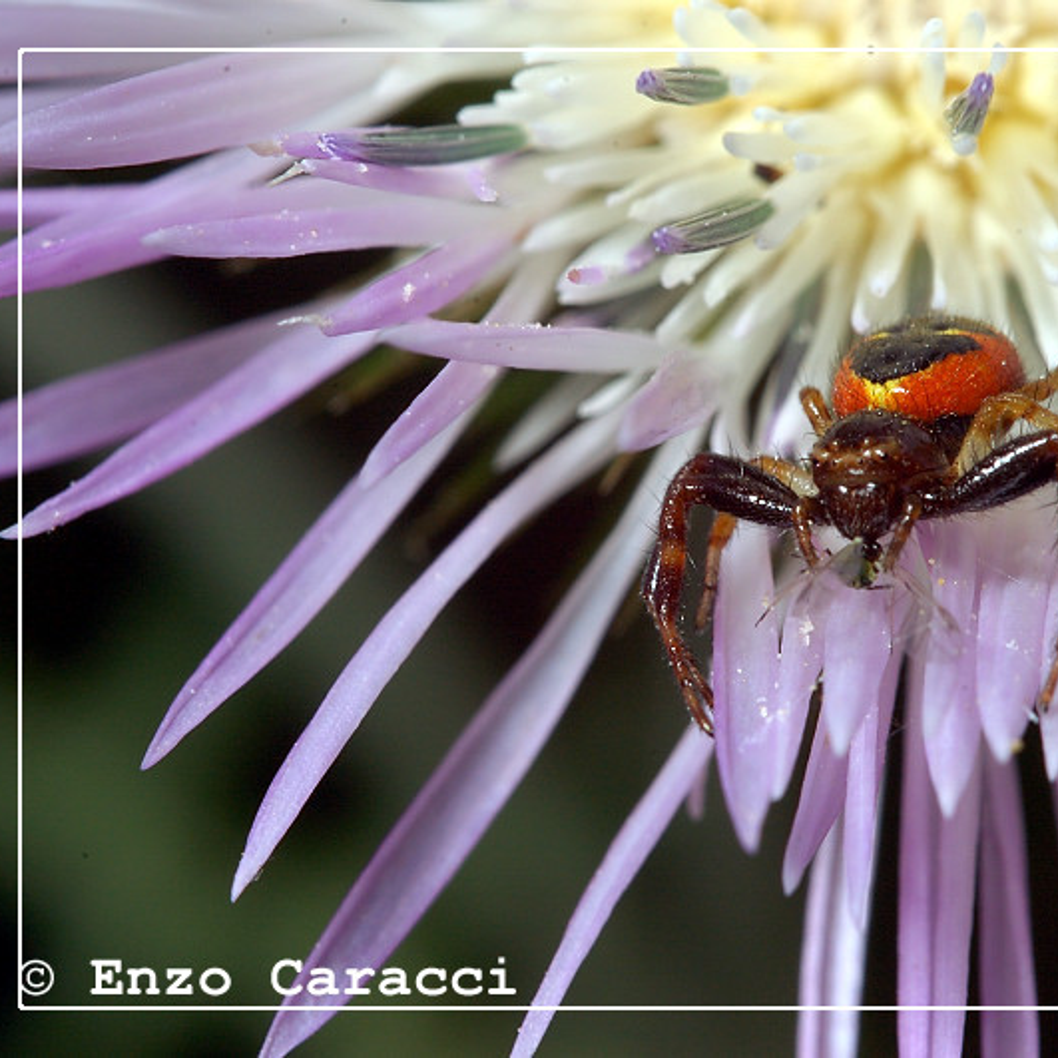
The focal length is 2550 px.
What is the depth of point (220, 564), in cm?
6.2
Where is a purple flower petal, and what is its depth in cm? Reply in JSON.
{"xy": [411, 632], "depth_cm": 5.4}
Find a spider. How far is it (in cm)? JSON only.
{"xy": [905, 479], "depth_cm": 5.1}
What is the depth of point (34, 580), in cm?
5.9
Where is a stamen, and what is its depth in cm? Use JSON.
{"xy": [423, 144], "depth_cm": 5.4}
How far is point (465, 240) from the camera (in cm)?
5.6
